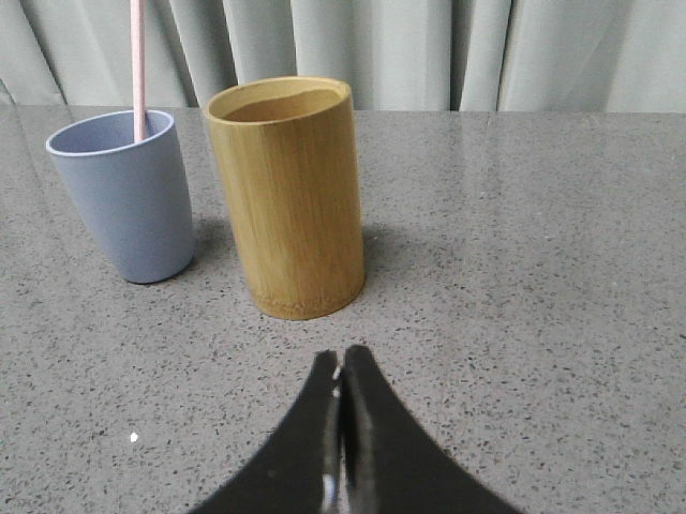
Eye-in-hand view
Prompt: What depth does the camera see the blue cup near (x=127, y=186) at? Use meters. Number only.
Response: 0.32

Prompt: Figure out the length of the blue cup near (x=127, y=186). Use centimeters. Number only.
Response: 12

